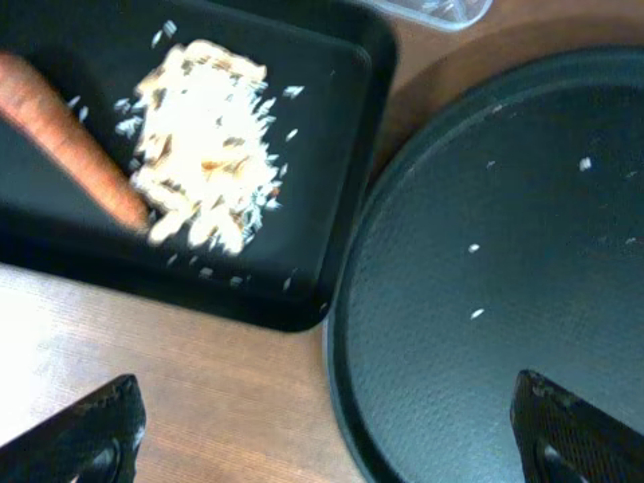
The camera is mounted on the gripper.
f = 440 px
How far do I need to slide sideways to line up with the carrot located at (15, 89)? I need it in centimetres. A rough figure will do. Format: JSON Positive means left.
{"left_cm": 17}
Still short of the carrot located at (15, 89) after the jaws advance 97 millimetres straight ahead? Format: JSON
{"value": true}
